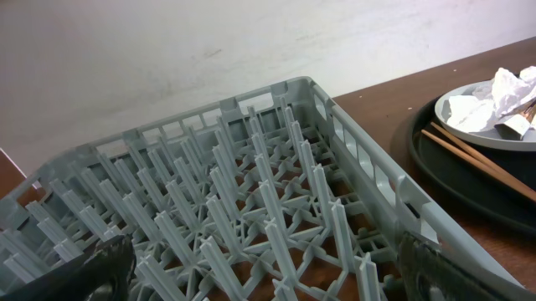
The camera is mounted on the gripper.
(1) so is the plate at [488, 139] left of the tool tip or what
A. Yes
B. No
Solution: B
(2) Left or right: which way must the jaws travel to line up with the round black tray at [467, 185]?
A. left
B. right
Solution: B
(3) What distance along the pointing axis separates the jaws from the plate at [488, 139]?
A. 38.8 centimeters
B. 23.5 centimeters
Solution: B
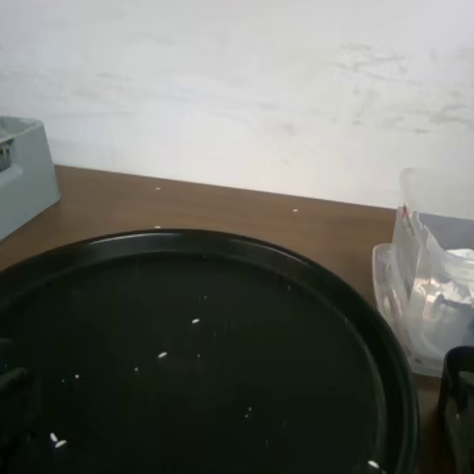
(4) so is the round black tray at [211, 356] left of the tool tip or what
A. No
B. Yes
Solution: B
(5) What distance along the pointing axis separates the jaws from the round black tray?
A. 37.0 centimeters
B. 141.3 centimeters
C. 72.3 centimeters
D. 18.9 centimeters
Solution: D
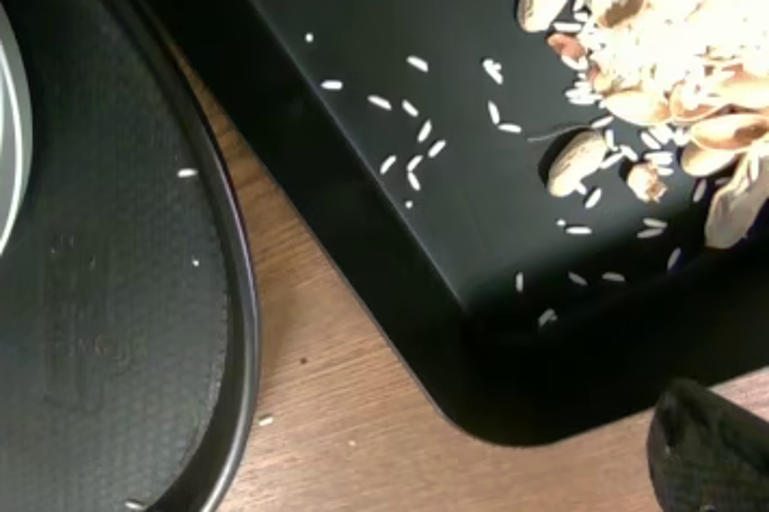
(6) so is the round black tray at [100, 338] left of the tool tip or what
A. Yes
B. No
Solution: A
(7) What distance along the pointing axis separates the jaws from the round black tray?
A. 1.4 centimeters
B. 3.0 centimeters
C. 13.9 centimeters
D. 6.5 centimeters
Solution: C
